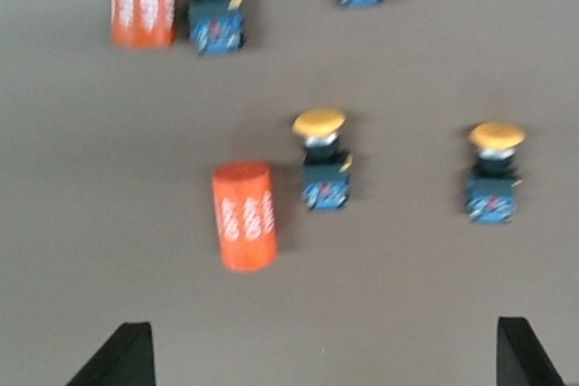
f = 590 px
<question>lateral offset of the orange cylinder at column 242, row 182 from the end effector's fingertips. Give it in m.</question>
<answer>0.086 m left</answer>
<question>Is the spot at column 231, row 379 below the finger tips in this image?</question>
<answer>yes</answer>
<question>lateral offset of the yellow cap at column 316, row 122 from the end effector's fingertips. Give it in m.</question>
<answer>0.029 m left</answer>
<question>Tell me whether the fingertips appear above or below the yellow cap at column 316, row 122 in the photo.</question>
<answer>below</answer>
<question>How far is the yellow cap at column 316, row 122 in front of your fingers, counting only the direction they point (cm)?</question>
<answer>29.8 cm</answer>
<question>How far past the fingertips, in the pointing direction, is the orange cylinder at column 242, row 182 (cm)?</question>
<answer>29.1 cm</answer>
